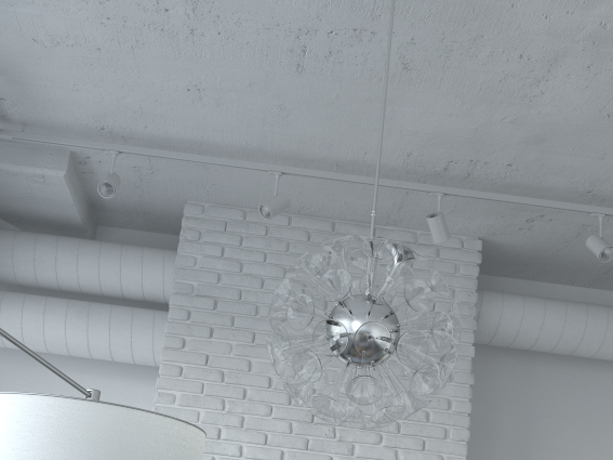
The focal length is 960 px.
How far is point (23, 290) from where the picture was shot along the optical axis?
5.66 m

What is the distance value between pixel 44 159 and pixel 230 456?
1.78 metres

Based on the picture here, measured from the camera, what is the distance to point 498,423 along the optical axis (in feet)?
18.4

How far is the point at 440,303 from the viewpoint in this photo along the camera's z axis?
17.1ft

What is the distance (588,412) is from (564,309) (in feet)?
2.42

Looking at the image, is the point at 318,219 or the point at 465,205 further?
the point at 318,219

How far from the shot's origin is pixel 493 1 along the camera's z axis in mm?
3377

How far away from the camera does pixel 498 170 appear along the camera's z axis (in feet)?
15.0

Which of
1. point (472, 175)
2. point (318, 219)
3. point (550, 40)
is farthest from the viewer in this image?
point (318, 219)

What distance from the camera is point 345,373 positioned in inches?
104

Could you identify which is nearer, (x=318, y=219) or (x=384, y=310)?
(x=384, y=310)

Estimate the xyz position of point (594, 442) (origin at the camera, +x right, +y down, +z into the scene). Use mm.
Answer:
(1691, 1247, 5612)

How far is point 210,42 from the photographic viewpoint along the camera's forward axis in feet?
12.5

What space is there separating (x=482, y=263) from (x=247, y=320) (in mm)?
1548

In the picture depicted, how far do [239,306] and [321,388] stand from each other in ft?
7.38

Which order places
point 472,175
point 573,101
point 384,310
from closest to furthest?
1. point 384,310
2. point 573,101
3. point 472,175

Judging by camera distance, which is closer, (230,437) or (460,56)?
(460,56)

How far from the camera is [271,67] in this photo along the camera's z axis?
3.93 metres

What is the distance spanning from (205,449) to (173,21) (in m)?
2.22

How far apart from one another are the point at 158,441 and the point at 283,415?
343 cm

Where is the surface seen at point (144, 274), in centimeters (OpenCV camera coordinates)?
(-90, 25, 527)

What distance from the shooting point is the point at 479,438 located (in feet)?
18.3

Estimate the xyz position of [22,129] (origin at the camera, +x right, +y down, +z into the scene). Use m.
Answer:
(-1.37, -0.48, 4.64)
